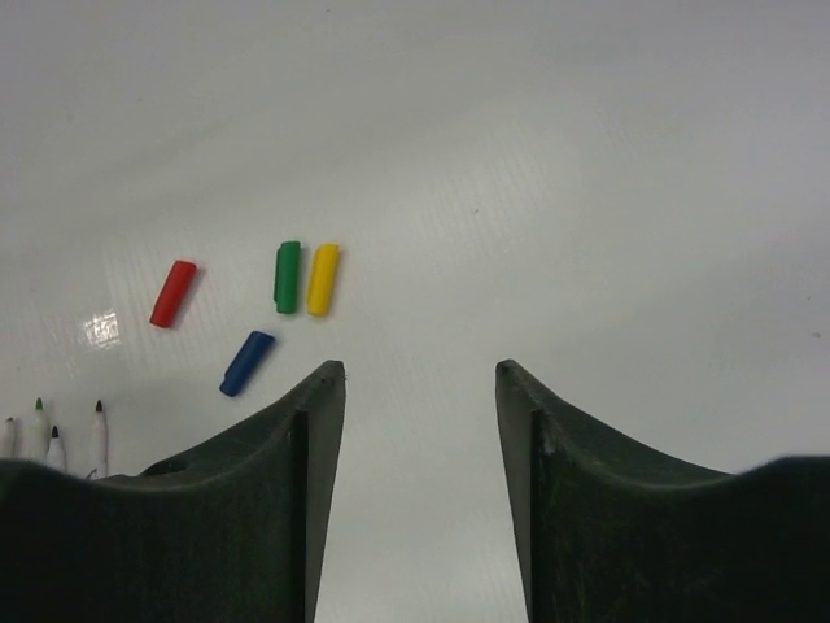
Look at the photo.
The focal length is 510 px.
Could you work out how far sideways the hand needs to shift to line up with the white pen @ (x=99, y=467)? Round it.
7 inches to the left.
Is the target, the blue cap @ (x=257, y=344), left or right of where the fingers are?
Left.
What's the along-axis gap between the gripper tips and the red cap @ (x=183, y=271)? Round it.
~5 inches.
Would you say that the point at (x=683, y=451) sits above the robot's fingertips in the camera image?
No.
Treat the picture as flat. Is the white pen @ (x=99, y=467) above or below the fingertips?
Below.
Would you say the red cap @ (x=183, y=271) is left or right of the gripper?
Left.
